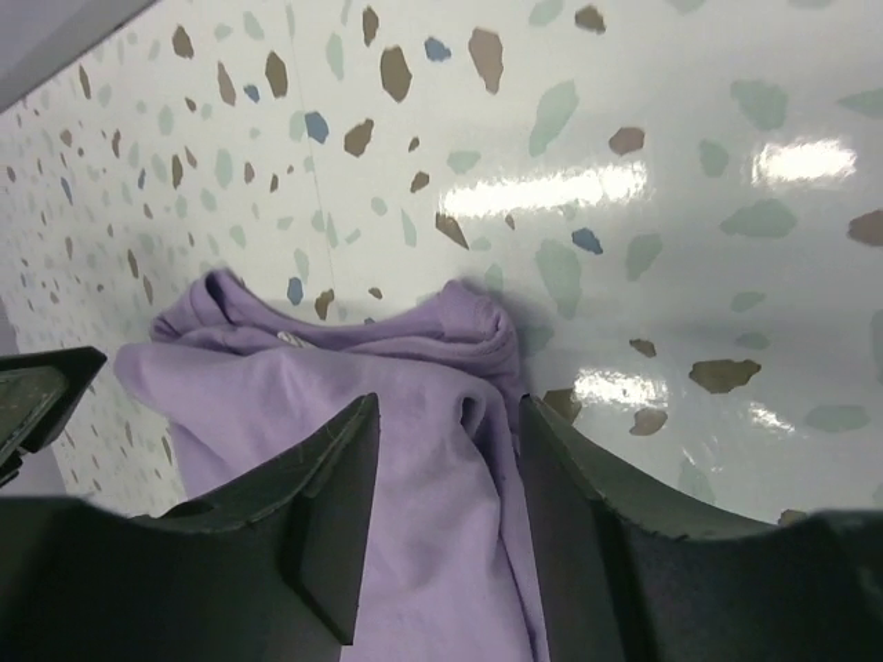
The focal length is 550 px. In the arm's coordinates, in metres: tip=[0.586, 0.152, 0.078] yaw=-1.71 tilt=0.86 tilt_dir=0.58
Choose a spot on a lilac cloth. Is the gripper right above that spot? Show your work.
Lilac cloth: at (449, 585)
Where the gripper would land: (546, 355)
Error right in the picture ≈ -0.023 m
Error up in the picture ≈ -0.092 m
Picture right, in the arm's axes = (cos(yaw), sin(yaw)) = (cos(-1.71), sin(-1.71)) = (-0.139, -0.990)
Picture up, in the arm's axes = (-sin(yaw), cos(yaw)) = (0.990, -0.139)
Move = error right × picture right + error up × picture up = -0.023 × (-0.139, -0.990) + (-0.092) × (0.990, -0.139) = (-0.088, 0.036) m
Target = tip + move = (0.586, 0.152) + (-0.088, 0.036) = (0.498, 0.188) m
Length of the move = √((-0.088)² + 0.036²) = 0.095 m
Lined up (within 0.02 m)? 0.095 ≥ 0.02, so no
